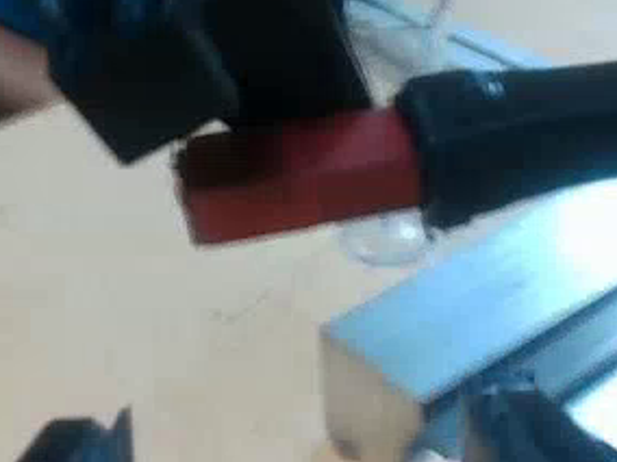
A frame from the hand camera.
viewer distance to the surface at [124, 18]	7 inches
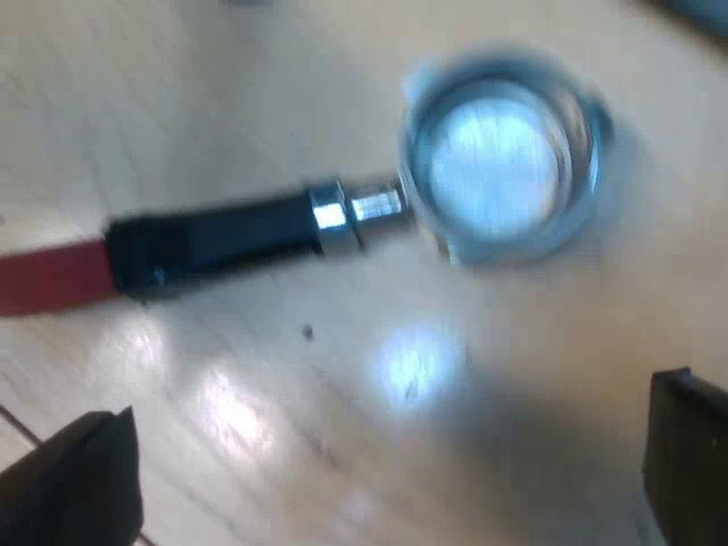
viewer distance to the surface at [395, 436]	9 inches
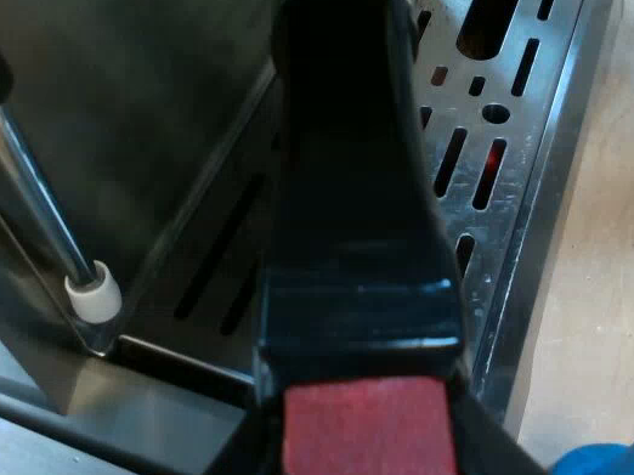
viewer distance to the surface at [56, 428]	9 inches
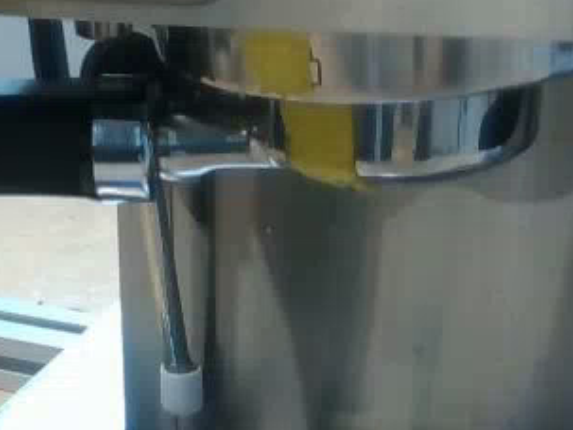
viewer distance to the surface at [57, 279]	24 inches
